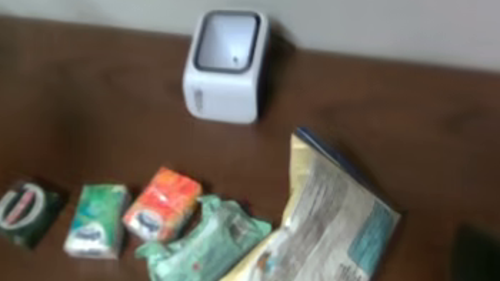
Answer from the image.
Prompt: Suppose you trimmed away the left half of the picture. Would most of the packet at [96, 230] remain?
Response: no

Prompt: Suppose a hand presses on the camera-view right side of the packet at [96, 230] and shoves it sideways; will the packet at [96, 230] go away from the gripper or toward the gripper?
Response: away from the gripper

